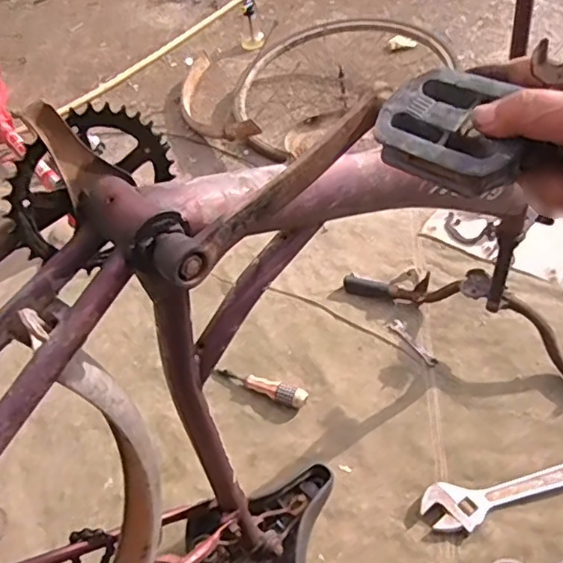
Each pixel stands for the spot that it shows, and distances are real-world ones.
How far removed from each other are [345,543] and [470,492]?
20.0 centimetres

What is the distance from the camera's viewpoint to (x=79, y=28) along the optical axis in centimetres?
207.1

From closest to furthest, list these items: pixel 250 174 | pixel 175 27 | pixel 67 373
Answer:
pixel 67 373 < pixel 250 174 < pixel 175 27

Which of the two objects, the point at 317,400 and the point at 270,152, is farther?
the point at 270,152

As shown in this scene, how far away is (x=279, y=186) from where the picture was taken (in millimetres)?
359

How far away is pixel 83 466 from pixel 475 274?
0.726 meters

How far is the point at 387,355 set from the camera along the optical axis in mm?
1049

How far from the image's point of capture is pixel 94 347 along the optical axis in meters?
1.087

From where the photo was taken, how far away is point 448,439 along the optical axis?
922 millimetres

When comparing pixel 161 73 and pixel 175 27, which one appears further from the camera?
pixel 175 27

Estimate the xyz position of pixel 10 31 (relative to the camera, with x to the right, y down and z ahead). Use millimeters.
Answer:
(-930, -861, 2014)

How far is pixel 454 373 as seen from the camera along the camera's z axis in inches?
40.26

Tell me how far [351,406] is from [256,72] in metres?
1.140

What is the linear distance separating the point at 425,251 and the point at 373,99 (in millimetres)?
898

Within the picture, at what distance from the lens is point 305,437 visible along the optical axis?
94.7cm

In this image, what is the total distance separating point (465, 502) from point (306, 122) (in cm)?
100.9

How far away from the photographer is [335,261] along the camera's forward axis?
4.043 feet

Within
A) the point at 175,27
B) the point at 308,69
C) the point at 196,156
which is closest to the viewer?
the point at 196,156

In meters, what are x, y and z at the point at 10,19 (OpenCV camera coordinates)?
(-0.966, -0.934, 2.087)

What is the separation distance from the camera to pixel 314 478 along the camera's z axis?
2.720ft

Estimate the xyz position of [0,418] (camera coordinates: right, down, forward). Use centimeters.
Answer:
(-16.7, 8.1, 34.8)

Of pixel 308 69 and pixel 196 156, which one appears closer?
pixel 196 156
